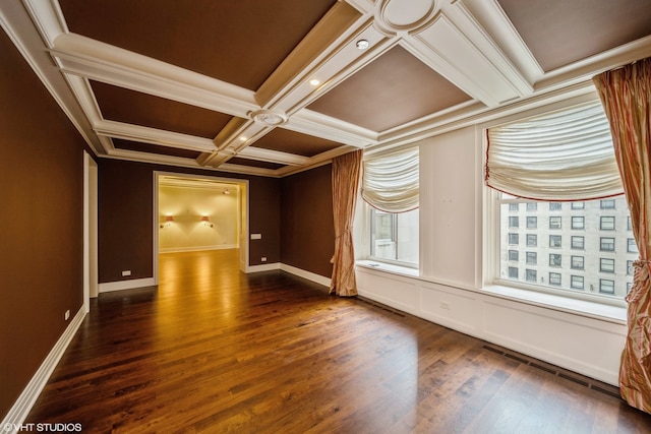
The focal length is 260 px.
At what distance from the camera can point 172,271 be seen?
6438 mm

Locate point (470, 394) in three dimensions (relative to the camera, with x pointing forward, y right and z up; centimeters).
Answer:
(202, 114, -140)

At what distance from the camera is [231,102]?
2.54 metres

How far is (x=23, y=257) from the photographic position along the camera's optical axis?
5.94 feet

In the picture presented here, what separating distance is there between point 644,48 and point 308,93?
2.48 meters

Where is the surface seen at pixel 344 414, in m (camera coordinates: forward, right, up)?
(1.83, 0.13, -1.40)

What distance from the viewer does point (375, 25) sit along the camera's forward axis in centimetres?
155

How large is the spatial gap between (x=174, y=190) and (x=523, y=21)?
36.0ft

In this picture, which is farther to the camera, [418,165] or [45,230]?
[418,165]

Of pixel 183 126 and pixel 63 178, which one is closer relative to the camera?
pixel 63 178

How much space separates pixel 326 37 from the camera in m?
1.73

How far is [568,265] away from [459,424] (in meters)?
1.96

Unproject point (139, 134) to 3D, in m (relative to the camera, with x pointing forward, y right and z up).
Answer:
(3.62, -2.62, 1.16)

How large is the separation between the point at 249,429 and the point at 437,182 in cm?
321

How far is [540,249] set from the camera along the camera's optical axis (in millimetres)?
2738

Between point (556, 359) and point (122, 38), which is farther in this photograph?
point (556, 359)

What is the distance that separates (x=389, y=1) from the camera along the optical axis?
4.56 ft

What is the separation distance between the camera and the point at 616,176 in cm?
213

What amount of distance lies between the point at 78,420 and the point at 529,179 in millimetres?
4246

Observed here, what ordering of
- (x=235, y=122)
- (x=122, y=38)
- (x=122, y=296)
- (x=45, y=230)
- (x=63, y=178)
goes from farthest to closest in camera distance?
(x=122, y=296), (x=235, y=122), (x=63, y=178), (x=45, y=230), (x=122, y=38)

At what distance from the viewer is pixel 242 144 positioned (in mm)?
4020

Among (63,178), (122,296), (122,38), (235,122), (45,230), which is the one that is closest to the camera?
(122,38)

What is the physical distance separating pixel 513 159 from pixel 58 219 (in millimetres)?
4645
